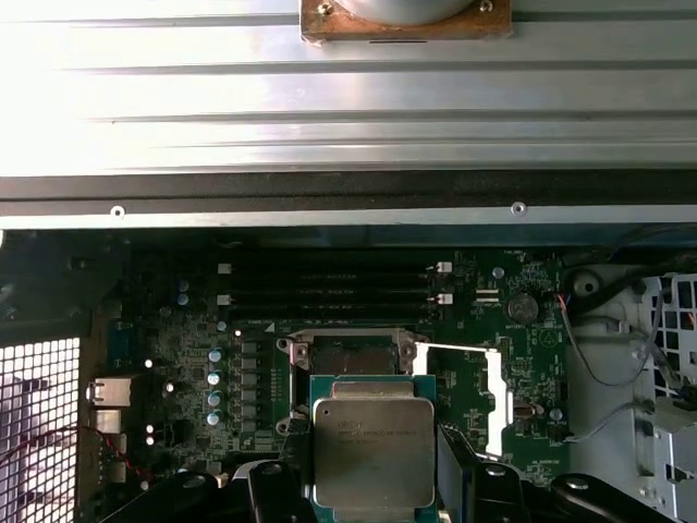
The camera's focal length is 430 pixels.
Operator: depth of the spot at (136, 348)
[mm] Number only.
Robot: 293
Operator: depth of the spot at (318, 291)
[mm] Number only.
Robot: 292
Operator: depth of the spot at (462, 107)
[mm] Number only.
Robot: 322
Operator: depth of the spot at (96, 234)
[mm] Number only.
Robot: 222
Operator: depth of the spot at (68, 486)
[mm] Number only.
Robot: 250
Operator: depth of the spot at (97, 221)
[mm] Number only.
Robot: 147
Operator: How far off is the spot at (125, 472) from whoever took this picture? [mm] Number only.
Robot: 274
